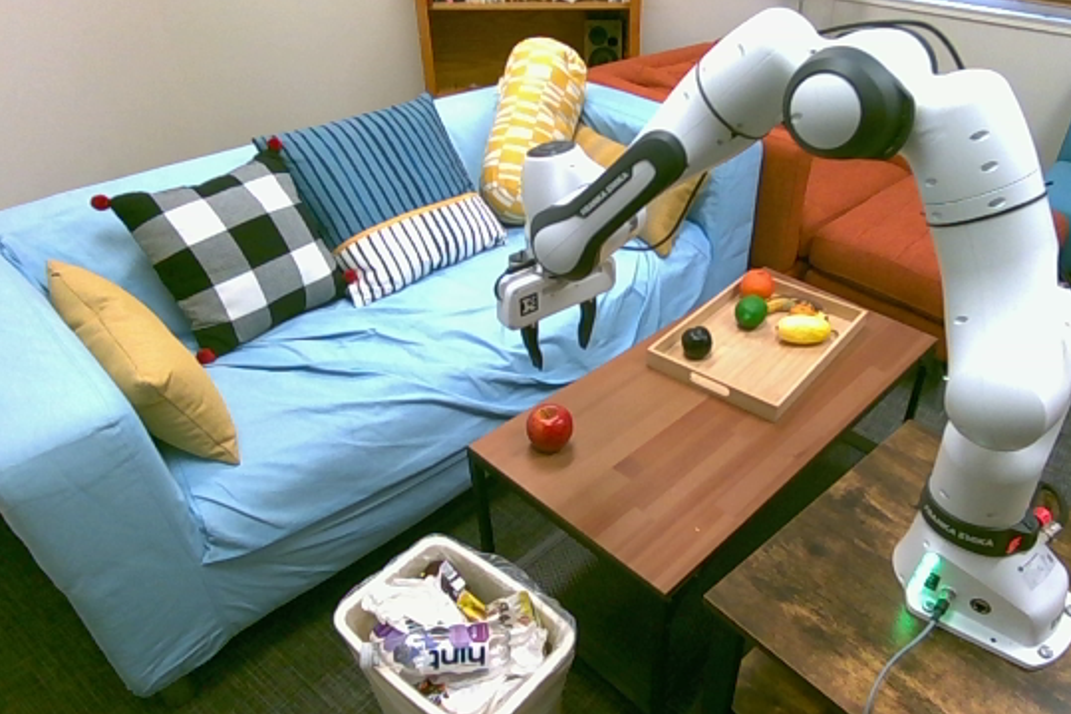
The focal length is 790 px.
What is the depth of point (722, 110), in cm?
84.5
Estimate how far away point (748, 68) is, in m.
0.81
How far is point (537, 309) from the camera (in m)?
1.17
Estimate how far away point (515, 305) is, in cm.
113.7
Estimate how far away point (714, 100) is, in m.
0.84
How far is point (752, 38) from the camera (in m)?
0.81
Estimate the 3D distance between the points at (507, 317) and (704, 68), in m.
0.46
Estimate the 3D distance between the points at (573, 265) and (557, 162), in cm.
15.6
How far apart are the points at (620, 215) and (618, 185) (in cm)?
3.6
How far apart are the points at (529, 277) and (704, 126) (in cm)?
37.8
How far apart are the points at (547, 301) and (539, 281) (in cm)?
4.0
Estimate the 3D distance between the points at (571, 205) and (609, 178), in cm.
6.6
